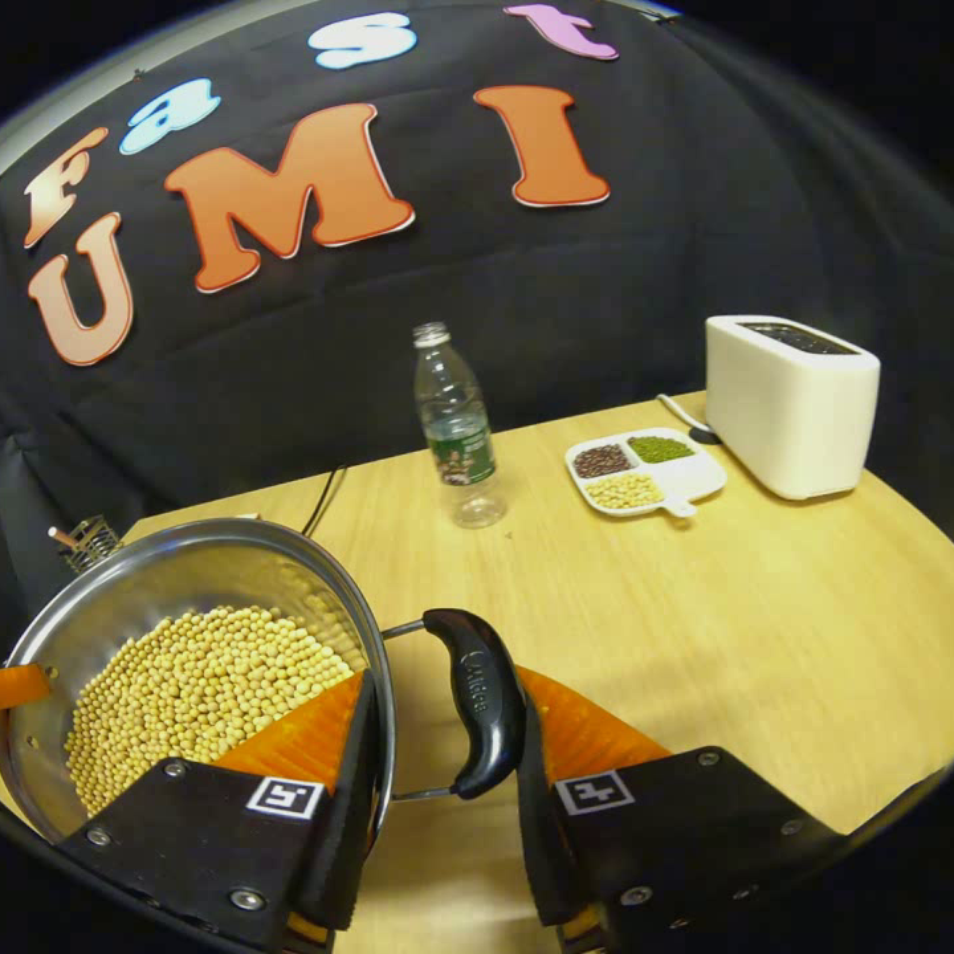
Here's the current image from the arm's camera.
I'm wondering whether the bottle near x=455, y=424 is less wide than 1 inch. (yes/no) no
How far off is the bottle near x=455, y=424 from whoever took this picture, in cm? approx. 37.0 centimetres
